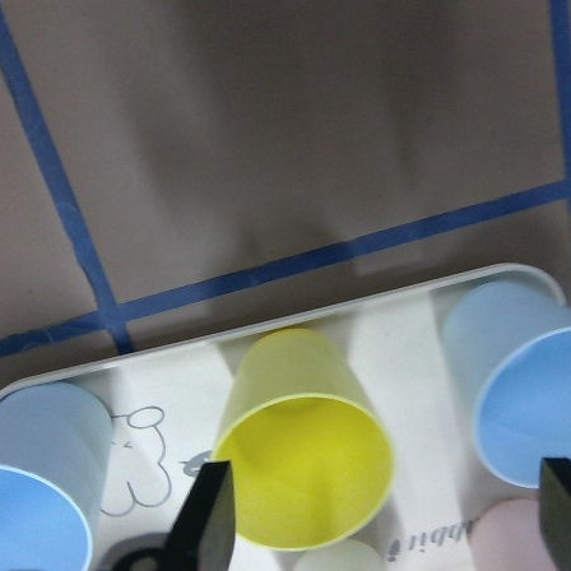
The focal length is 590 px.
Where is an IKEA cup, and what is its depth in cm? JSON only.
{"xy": [305, 469], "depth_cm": 27.6}
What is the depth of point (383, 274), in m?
0.30
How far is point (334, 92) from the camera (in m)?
0.27
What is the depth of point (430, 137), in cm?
28.3
